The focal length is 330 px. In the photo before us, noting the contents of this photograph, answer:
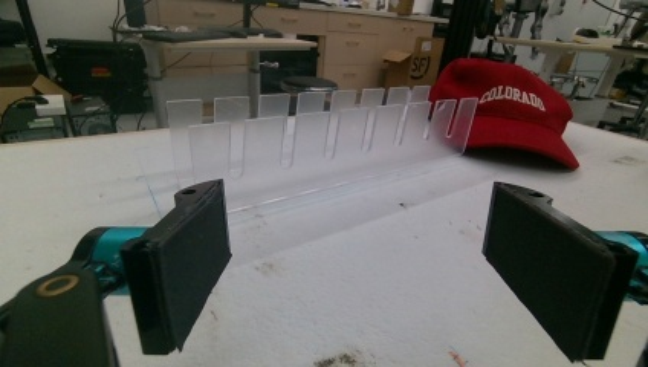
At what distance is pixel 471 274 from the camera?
0.197 m

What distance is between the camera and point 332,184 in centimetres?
28.1

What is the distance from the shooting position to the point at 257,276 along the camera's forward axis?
0.182 m

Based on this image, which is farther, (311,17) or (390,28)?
(390,28)

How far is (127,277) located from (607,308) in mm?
93

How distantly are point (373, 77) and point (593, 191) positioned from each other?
278.4 centimetres

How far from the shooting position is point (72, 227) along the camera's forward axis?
0.208m

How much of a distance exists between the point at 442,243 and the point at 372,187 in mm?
85

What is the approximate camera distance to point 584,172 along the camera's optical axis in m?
0.366

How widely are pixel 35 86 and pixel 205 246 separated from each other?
91.92 inches

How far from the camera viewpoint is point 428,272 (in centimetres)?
19.6

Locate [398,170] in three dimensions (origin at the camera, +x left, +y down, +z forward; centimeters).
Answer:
(-7.4, -1.2, 32.4)

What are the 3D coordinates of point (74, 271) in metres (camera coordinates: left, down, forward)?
(0.046, 0.017, 0.061)

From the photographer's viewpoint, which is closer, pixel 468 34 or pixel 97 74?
pixel 468 34

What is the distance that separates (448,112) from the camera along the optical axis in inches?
13.04

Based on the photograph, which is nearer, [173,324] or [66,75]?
[173,324]

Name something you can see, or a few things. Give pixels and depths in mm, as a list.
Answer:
- rack (321,141): 256 mm
- cap (506,110): 408 mm

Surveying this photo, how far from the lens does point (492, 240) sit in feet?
0.337
